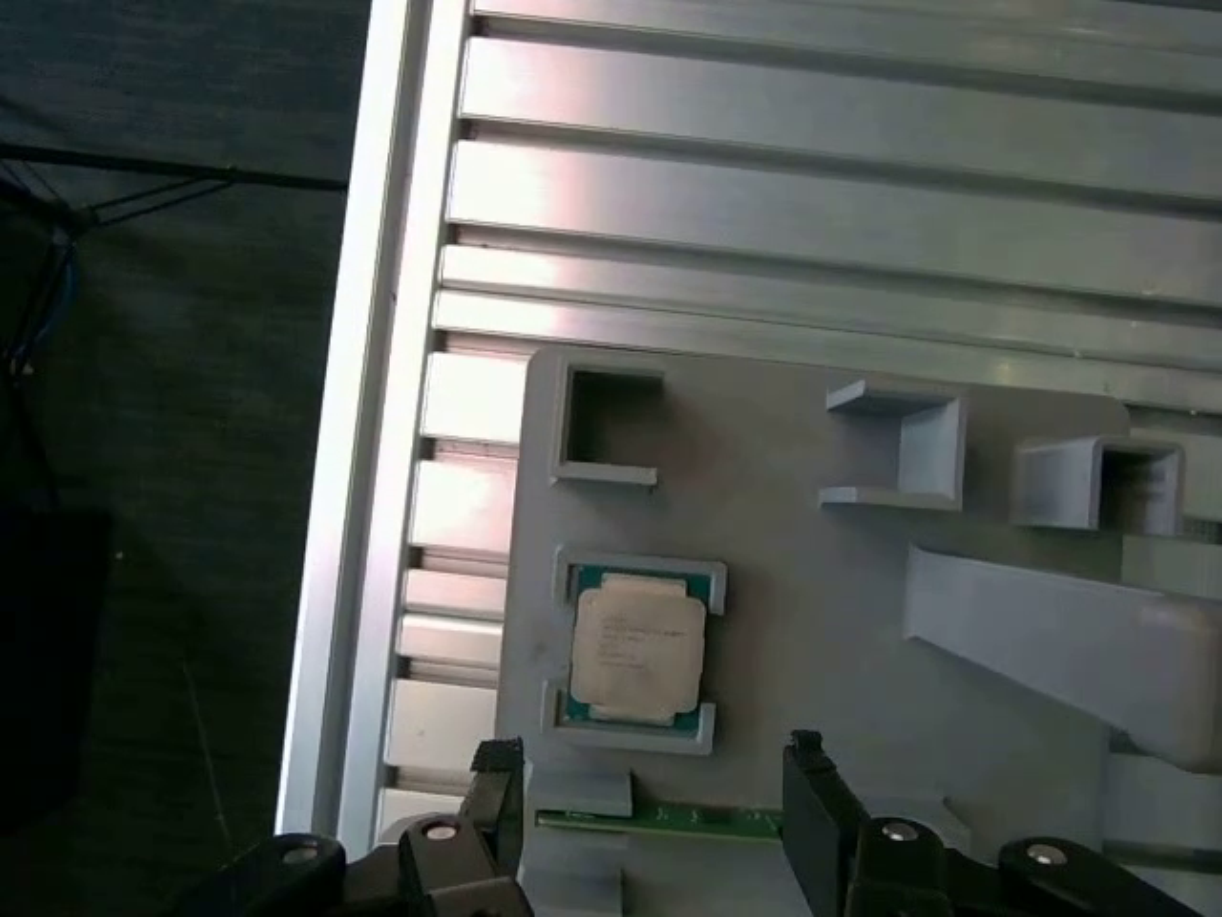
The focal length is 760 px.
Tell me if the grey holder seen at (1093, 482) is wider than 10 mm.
yes
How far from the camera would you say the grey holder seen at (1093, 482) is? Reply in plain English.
It's roughly 230 mm from the lens.
